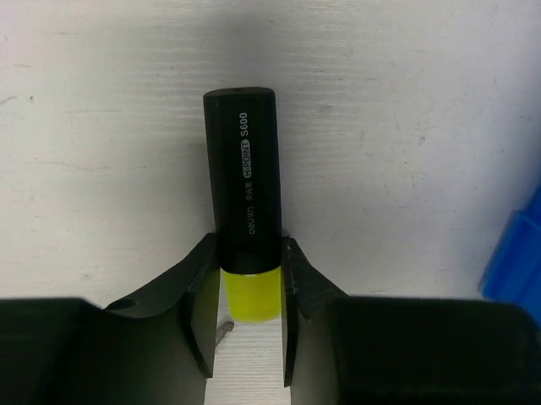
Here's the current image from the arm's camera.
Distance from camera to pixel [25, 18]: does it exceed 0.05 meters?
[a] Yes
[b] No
[a] Yes
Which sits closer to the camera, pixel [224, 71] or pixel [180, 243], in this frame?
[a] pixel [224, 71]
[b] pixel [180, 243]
[a] pixel [224, 71]
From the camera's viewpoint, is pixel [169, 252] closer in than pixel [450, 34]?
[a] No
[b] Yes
[a] No
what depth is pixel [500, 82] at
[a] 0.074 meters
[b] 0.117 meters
[b] 0.117 meters
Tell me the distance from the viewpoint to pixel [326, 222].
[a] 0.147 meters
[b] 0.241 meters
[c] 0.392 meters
[a] 0.147 meters
